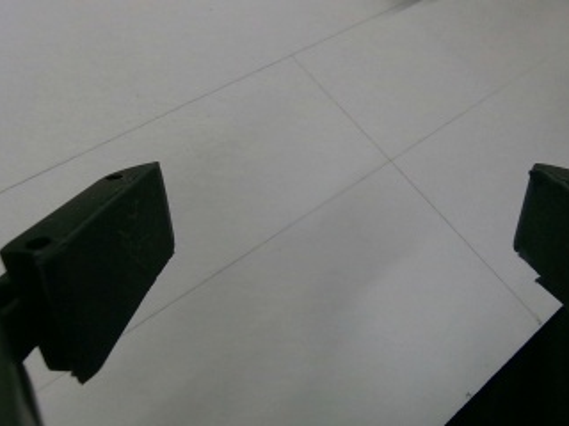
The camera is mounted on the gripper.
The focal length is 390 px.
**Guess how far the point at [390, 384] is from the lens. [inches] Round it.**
6

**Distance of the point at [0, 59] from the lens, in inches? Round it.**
9

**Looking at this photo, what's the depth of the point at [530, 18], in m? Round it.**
0.26

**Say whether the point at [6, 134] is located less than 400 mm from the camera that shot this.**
yes

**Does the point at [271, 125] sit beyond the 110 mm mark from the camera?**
yes

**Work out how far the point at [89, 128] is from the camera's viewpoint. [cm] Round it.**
21

